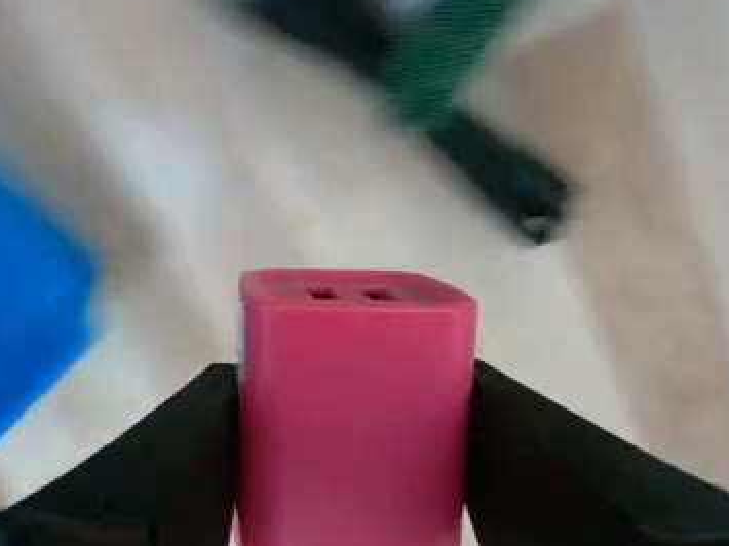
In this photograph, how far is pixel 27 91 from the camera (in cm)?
23.0

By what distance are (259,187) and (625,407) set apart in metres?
0.174

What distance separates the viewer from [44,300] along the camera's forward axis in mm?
254

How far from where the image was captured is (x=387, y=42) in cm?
21.2

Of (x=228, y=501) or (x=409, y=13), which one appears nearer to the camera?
(x=228, y=501)

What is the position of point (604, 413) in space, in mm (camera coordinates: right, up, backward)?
(98, -58, -286)

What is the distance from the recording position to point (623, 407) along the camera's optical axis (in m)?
0.285

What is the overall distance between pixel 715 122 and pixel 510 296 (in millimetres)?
93

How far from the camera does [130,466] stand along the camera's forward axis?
6.7 centimetres

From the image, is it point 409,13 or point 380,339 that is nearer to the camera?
point 380,339

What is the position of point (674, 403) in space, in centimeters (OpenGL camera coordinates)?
(12.5, -5.3, -28.5)

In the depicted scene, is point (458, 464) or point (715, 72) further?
point (715, 72)

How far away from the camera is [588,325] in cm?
27.1

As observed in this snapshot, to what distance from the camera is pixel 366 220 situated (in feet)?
0.829

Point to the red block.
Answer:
(354, 421)

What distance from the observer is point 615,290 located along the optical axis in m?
0.267

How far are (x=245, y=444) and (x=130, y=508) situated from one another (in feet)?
0.101

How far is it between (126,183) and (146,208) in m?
0.012
